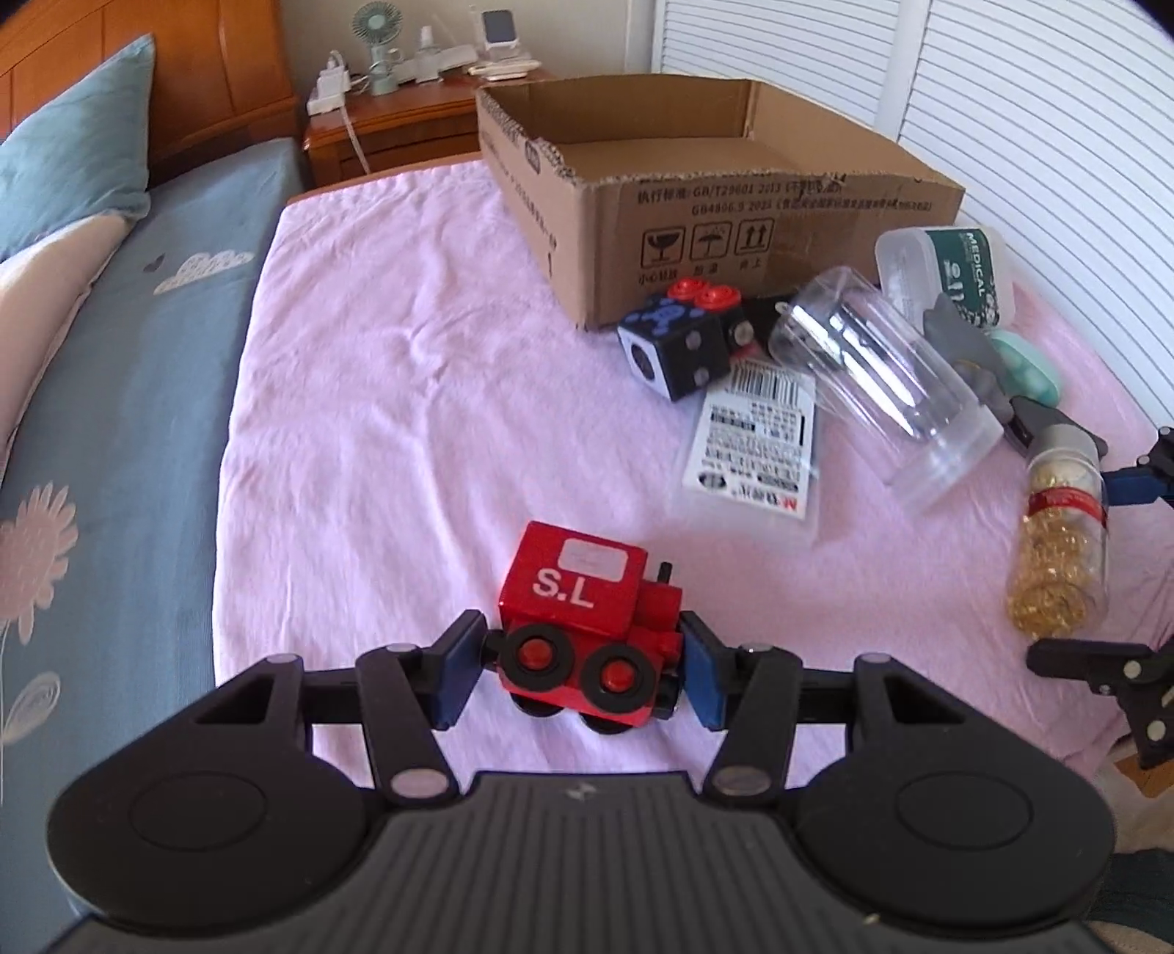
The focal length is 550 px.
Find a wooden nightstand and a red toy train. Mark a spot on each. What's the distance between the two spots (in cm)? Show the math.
Wooden nightstand: at (413, 124), depth ≈ 72.0 cm
Red toy train: at (588, 637), depth ≈ 13.0 cm
Offset in the image plane ≈ 69.5 cm
Depth offset = 72.0 − 13.0 = 59.0 cm
Straight-line distance = √(offset in the image plane² + depth offset²) = √(69.5² + 59.0²) = 91.2 cm
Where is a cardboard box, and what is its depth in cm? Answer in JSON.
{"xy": [637, 183], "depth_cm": 18.8}
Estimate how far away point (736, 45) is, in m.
0.778
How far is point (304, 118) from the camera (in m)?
0.772
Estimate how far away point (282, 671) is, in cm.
8.3
